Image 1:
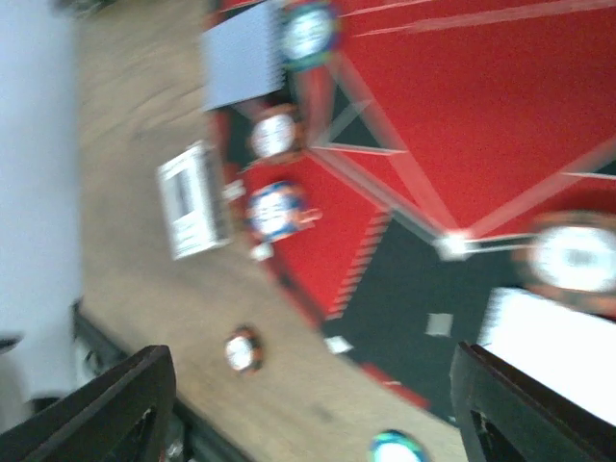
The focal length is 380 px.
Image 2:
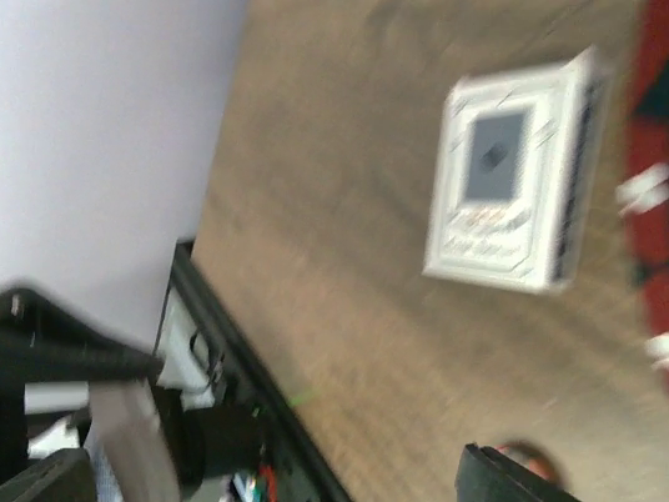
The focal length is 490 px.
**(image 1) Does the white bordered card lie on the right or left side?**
left

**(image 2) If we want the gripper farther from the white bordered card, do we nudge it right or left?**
left

